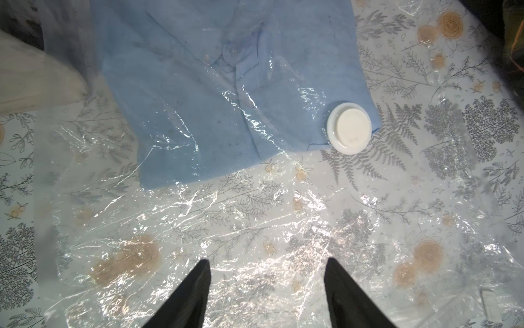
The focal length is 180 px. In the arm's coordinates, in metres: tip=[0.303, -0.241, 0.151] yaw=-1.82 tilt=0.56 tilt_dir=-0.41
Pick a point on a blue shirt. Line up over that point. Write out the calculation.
Blue shirt: at (227, 84)
Where the gripper would land: (253, 215)
Gap right in the image ~ -0.033 m
Gap up in the image ~ 0.153 m
Image right, in the arm's axes = (cos(yaw), sin(yaw)) = (cos(-1.82), sin(-1.82)) = (-0.247, -0.969)
Image up, in the arm's axes = (-sin(yaw), cos(yaw)) = (0.969, -0.247)
Move = gap right * image right + gap up * image up = -0.033 * (-0.247, -0.969) + 0.153 * (0.969, -0.247) = (0.156, -0.006) m
Target = tip + move = (0.303, -0.241) + (0.156, -0.006) = (0.459, -0.247) m
Distance to move = sqrt(0.156**2 + (-0.006)**2) = 0.156 m
Lined up before moving (within 0.02 m)? 0.156 >= 0.02, so no
